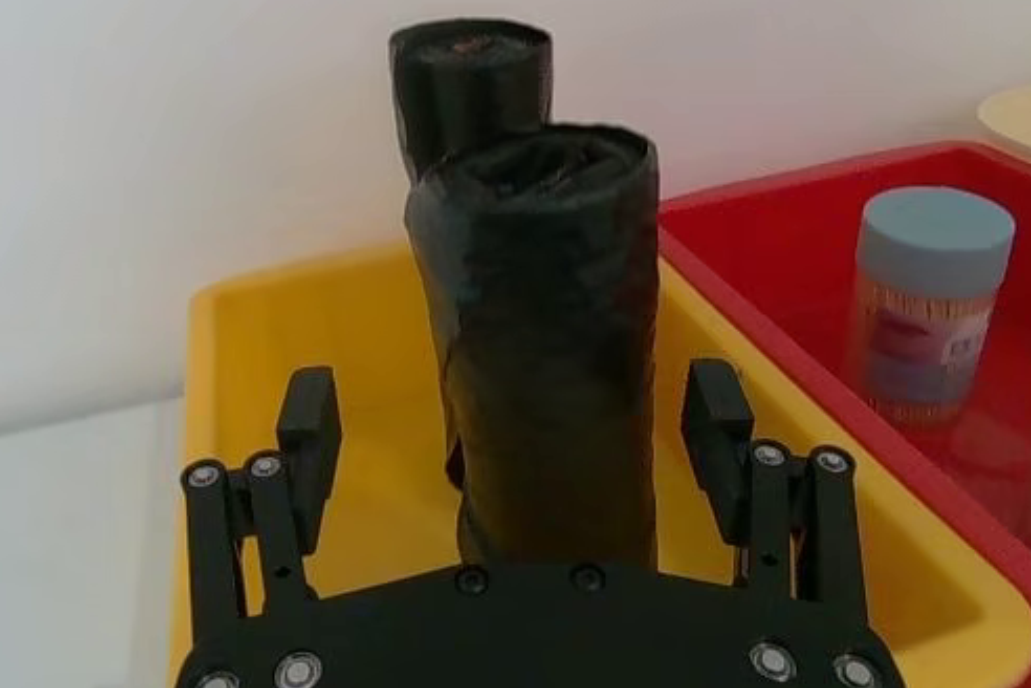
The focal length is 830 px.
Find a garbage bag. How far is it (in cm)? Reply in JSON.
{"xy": [541, 324], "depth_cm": 15.5}
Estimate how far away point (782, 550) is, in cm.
13.8
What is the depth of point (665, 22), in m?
0.360
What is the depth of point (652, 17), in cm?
35.8
